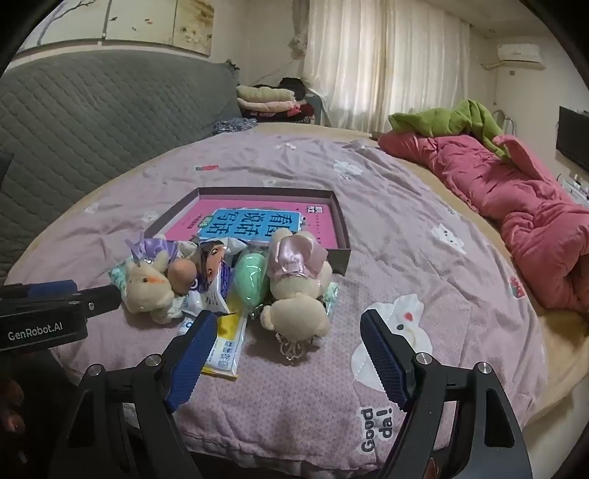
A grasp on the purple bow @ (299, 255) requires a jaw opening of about 3.8 centimeters.
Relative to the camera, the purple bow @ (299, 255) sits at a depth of 20.4 centimeters.
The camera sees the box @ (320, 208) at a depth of 44.9 centimeters.
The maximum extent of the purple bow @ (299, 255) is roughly 5.3 centimeters.
